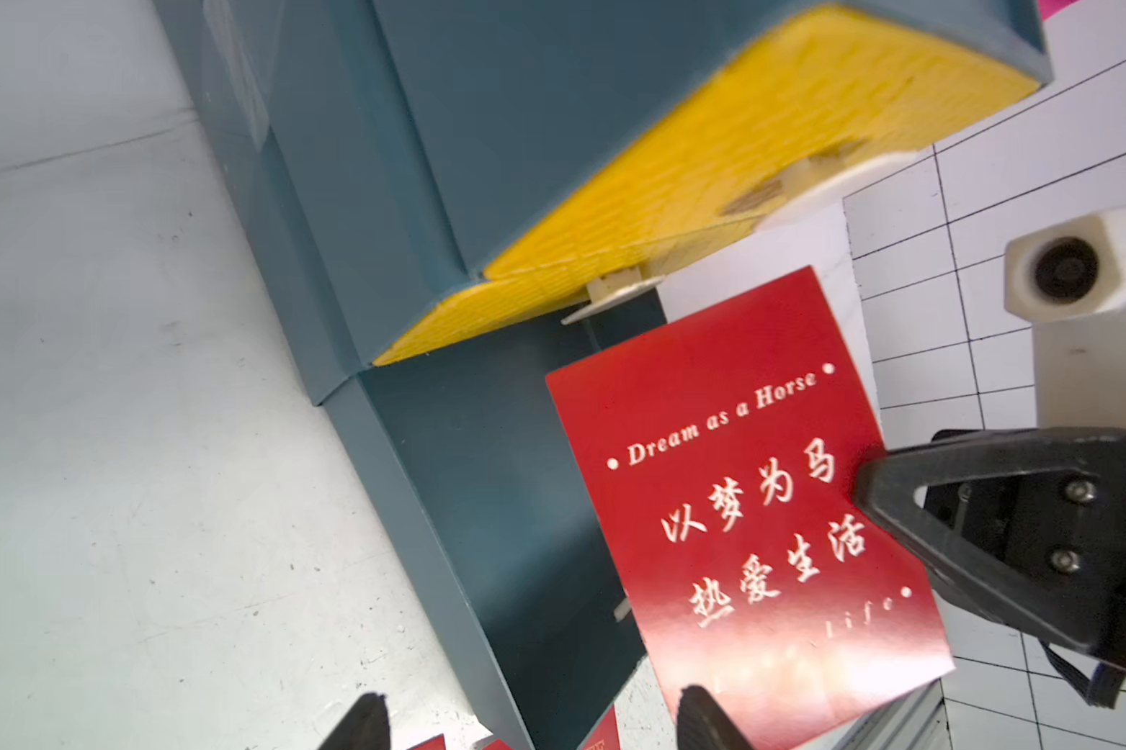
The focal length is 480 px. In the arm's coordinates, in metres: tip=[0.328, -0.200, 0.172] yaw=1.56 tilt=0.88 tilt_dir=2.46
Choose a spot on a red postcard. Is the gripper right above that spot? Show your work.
Red postcard: pixel (722, 429)
Spot straight below the gripper: (317, 608)
Error right in the picture ≈ 0.081 m
Error up in the picture ≈ 0.062 m
Picture right, in the arm's axes = (cos(yaw), sin(yaw)) = (cos(1.56), sin(1.56)) = (0.011, 1.000)
Picture up, in the arm's axes = (-sin(yaw), cos(yaw)) = (-1.000, 0.011)
Move = error right × picture right + error up × picture up = 0.081 × (0.011, 1.000) + 0.062 × (-1.000, 0.011) = (-0.061, 0.082) m
Goal = tip + move = (0.328, -0.200) + (-0.061, 0.082) = (0.267, -0.118) m
Length of the move = √((-0.061)² + 0.082²) = 0.102 m
Lined up (within 0.02 m)? 0.102 ≥ 0.02, so no
